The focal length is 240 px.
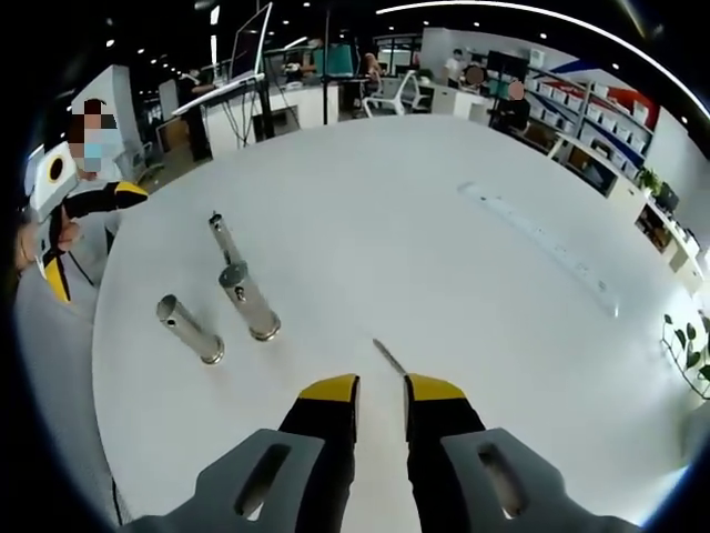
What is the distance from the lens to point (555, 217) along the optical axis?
0.996 feet

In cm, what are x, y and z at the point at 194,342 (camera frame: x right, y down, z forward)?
(-12.0, 4.9, 12.3)

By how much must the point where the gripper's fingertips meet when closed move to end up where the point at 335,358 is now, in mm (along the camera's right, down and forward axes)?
(-28, 0, 31)

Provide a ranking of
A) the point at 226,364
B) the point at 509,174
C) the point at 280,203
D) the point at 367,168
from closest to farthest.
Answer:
the point at 226,364 < the point at 280,203 < the point at 367,168 < the point at 509,174

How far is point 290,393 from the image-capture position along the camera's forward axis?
0.137 m

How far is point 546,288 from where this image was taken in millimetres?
203

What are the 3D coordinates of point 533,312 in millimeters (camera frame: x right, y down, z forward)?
(155, 40, 183)

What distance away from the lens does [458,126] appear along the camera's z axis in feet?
2.097

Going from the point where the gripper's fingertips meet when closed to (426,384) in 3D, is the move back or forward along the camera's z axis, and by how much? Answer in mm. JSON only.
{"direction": "back", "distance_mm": 36}

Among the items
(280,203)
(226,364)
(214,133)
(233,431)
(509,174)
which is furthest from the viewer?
(214,133)

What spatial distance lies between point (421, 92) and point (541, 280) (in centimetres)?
374.9

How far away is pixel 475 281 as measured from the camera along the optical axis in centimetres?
20.6

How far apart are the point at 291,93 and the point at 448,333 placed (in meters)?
2.088

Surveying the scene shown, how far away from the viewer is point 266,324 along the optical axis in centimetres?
15.4

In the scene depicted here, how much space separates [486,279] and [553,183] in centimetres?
43.9

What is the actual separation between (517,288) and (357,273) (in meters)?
0.159

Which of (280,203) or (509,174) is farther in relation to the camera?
(509,174)

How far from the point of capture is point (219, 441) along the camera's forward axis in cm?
10.5

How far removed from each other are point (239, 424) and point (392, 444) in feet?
0.339

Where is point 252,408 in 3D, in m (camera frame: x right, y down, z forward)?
(-0.080, 0.094, 0.127)

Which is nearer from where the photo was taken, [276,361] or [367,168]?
[276,361]

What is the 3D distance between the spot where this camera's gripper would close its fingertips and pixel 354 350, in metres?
0.039

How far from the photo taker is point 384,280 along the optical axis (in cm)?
20.4

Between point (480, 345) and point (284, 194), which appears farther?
point (284, 194)

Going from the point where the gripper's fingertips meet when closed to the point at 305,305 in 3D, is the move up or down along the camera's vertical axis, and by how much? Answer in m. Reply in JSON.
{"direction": "up", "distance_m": 0.033}

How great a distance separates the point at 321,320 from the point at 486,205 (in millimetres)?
269

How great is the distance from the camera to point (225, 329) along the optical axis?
0.164m
